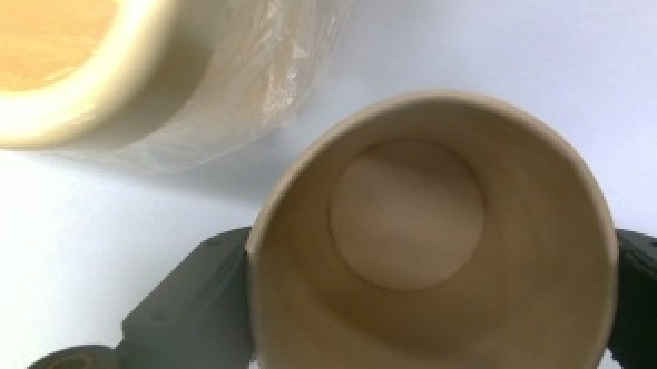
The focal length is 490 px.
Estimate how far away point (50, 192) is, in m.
0.23
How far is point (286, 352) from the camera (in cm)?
10.0
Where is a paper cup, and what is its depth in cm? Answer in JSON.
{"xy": [433, 283], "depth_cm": 18.4}
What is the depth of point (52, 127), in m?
0.08
